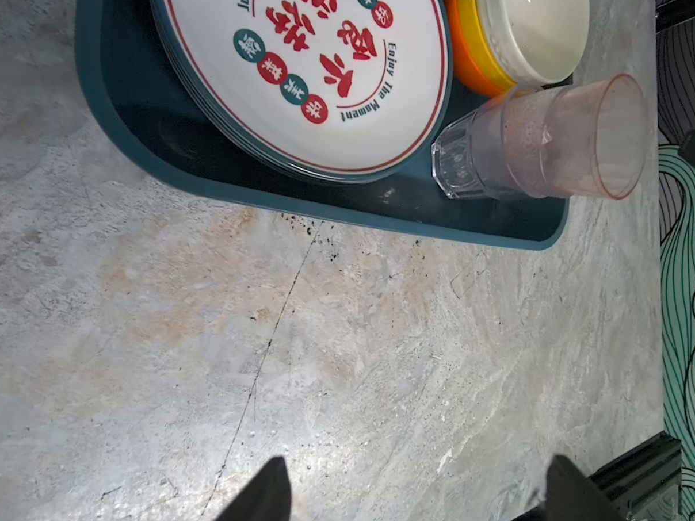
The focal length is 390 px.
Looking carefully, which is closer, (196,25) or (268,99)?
(196,25)

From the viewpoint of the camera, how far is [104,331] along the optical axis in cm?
24.0

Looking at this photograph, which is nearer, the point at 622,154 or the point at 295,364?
the point at 622,154

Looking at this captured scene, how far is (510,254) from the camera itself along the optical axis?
1.295ft

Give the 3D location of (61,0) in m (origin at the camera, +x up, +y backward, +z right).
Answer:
(0.128, -0.231, -0.145)

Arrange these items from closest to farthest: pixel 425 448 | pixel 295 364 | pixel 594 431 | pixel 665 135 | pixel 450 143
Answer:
1. pixel 295 364
2. pixel 450 143
3. pixel 425 448
4. pixel 594 431
5. pixel 665 135

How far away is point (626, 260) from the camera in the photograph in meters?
0.519

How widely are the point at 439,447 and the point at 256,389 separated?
0.178 meters

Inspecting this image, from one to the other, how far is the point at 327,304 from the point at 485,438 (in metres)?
0.217

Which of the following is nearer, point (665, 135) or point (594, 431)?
point (594, 431)

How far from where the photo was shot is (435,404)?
34.5 centimetres

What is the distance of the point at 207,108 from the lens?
227 mm

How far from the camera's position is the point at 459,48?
0.972ft

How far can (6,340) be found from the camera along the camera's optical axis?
223mm

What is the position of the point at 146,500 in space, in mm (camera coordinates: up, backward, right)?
(-127, -248, -110)

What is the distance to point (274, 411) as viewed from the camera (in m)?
0.280

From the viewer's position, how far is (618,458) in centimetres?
51.5

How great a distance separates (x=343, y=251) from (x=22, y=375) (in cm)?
18.5

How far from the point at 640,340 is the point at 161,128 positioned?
2.158ft

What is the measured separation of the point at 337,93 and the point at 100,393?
0.216 m

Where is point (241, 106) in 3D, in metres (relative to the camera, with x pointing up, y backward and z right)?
(0.082, -0.233, -0.057)

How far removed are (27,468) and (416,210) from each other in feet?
0.910

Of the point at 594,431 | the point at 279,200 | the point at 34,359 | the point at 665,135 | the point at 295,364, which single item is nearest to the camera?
the point at 279,200
